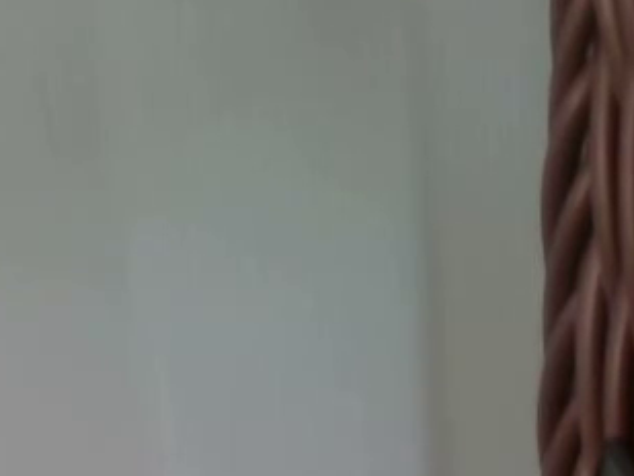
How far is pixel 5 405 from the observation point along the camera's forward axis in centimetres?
19.7

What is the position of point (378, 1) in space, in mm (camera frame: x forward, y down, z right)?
(213, -40, 10)

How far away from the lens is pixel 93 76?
0.195 metres

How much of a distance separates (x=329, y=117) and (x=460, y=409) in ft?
0.210

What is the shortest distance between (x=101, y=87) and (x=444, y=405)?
90 mm

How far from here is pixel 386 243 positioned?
8.86 inches

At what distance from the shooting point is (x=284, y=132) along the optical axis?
0.692 ft

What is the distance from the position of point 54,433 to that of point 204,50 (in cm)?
6.6

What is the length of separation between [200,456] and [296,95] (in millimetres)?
64

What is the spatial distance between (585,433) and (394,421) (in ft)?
0.284

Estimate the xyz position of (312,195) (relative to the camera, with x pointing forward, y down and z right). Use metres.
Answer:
(0.216, -0.007, -0.001)

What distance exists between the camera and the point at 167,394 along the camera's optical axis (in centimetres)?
21.1

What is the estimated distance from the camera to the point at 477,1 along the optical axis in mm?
223

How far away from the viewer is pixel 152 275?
0.676ft

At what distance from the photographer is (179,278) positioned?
8.20 inches

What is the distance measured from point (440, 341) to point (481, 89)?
0.047 metres

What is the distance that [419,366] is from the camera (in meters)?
0.234

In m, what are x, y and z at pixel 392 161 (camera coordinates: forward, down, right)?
(0.222, -0.014, 0.013)
